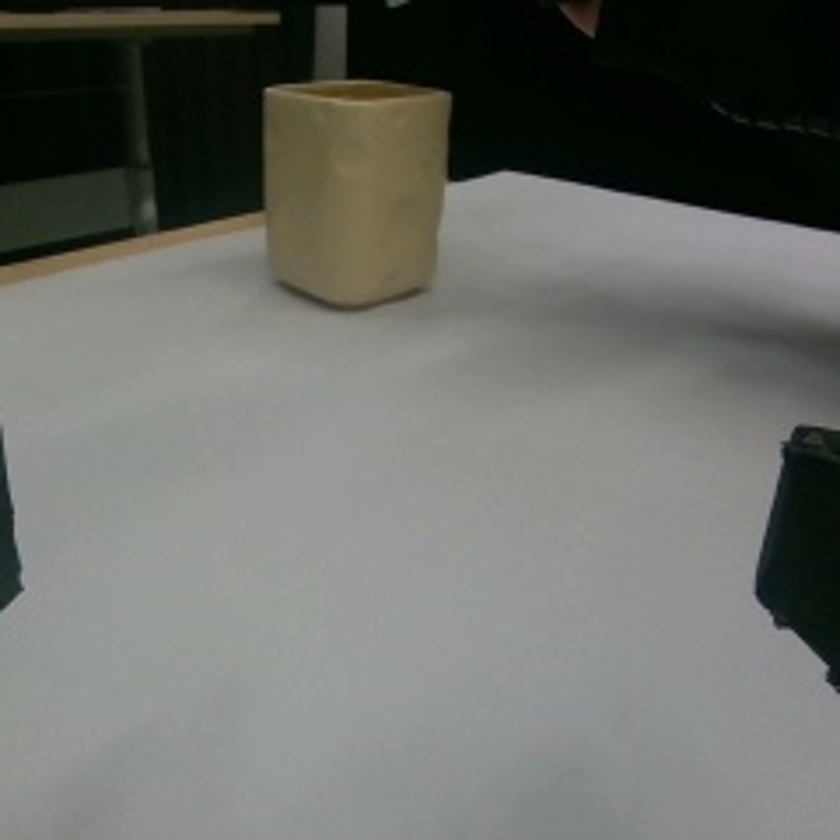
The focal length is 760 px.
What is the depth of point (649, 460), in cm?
29.7
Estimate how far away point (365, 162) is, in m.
0.39
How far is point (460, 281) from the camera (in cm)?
47.8
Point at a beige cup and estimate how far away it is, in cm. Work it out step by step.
Position in the image: (355, 190)
Edges: (264, 196), (442, 196)
Size in pixels = 442 − 264 = 178 px
Physical size ≈ 10.0 cm
Distance from the camera = focal length × physical size ÷ size in pixels = 760 × 10.0 ÷ 178 = 42.7 cm
